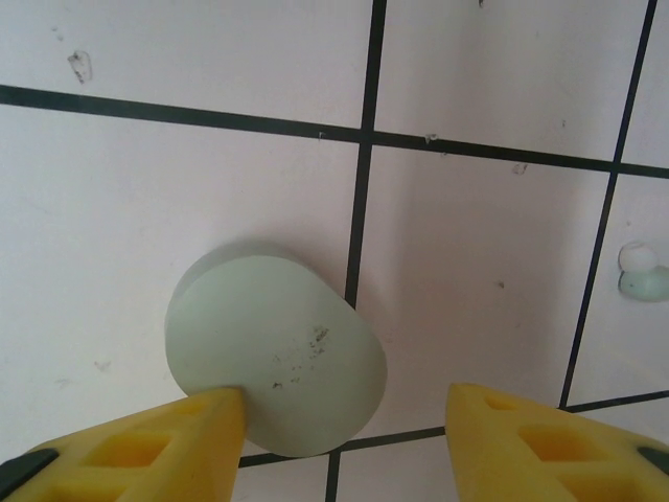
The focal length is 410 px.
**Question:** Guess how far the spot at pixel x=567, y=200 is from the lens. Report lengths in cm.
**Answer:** Relative to the camera, the spot at pixel x=567, y=200 sits at a depth of 14.6 centimeters.

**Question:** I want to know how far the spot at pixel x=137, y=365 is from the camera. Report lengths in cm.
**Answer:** The camera depth at the spot at pixel x=137, y=365 is 10.9 centimeters.

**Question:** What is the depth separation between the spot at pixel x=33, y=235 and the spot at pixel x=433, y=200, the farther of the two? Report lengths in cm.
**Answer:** The distance from the camera to the spot at pixel x=433, y=200 minus the distance to the spot at pixel x=33, y=235 comes out to 3.3 centimeters.

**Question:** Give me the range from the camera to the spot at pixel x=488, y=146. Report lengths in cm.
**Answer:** From the viewpoint of this photo, the spot at pixel x=488, y=146 is 13.0 centimeters away.

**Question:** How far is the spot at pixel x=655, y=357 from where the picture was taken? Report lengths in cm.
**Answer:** Seen from the camera, the spot at pixel x=655, y=357 lies at a depth of 18.4 centimeters.

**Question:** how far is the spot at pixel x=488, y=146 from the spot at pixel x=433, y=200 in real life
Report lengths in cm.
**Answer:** The spot at pixel x=488, y=146 lies at a distance from the spot at pixel x=433, y=200 of about 2.5 centimeters.

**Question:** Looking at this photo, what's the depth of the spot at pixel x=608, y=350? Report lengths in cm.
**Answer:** The spot at pixel x=608, y=350 is at a depth of 17.2 centimeters.

